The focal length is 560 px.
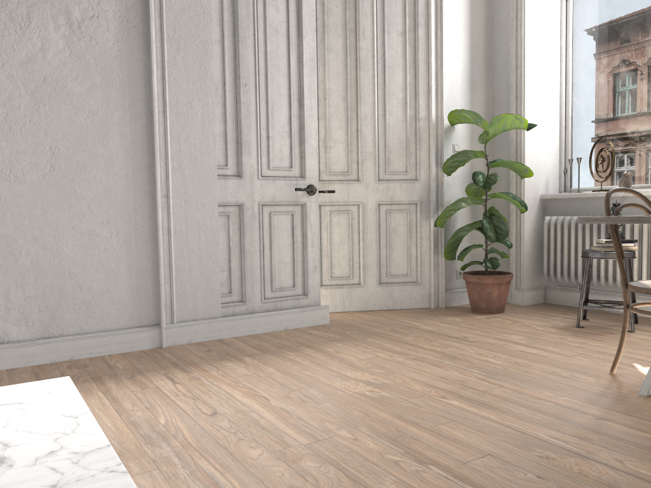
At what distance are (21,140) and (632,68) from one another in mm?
4376

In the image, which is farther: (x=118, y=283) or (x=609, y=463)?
(x=118, y=283)

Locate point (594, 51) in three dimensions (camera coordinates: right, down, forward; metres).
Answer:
(2.24, -1.65, 4.70)

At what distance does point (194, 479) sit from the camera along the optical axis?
5.74 feet

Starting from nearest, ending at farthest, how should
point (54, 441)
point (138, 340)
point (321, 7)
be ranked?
point (54, 441)
point (138, 340)
point (321, 7)

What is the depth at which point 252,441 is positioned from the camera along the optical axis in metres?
2.03

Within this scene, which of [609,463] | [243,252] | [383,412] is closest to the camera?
[609,463]

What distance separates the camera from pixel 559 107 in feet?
16.2

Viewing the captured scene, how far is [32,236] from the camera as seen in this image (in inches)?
123

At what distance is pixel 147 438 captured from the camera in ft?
6.81

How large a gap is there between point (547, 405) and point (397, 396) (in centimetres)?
62

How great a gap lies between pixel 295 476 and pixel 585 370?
1.77 meters

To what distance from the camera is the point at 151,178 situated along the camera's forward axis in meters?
3.47

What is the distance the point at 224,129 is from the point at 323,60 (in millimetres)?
1235

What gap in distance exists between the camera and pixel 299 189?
3947 millimetres

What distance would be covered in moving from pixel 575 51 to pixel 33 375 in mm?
4757

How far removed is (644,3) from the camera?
4.33m

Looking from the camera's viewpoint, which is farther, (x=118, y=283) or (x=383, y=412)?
(x=118, y=283)

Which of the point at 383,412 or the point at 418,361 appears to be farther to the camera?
the point at 418,361

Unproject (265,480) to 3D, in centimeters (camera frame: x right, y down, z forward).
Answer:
(-19, 71, 174)

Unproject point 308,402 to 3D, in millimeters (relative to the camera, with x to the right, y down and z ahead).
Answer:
(-76, 666, 2441)

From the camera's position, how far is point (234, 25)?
12.3ft

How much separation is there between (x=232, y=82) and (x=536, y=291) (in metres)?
3.05
